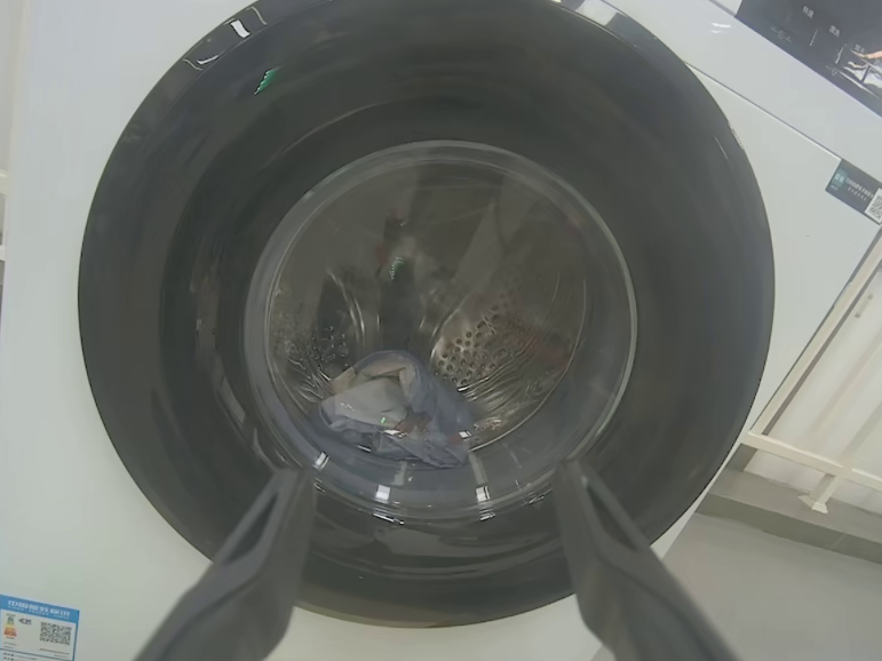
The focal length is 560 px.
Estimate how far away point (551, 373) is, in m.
0.464
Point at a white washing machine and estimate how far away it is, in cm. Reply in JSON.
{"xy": [533, 186], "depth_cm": 36.5}
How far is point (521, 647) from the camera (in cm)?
55.3
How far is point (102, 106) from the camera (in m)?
0.305
